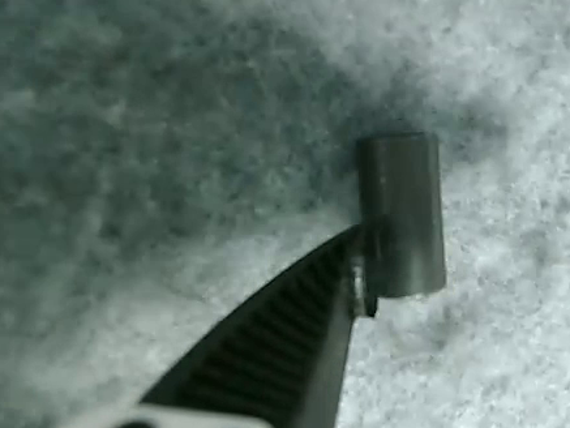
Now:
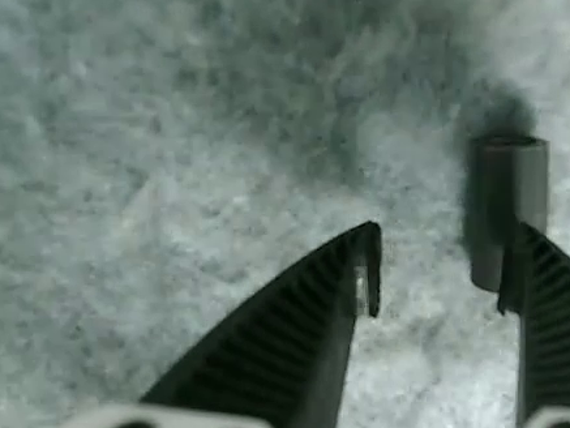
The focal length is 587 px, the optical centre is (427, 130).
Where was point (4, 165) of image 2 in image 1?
out of view
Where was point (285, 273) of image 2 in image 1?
on the gripper
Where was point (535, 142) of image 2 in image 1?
moved
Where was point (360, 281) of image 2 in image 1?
on the gripper
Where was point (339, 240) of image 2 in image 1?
on the gripper
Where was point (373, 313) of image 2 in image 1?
on the gripper
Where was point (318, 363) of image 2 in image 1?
on the gripper
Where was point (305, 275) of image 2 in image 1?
on the gripper
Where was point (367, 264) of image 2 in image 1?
on the gripper
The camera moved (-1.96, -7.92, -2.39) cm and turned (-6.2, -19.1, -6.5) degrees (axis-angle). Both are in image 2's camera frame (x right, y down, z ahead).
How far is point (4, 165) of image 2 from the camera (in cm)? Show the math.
Same point in image 1: out of view, so can't triangulate
Depth ≈ 13.7 cm
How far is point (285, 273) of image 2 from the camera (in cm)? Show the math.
Same point in image 1: it moves with the camera, so can't triangulate
Depth ≈ 10.7 cm
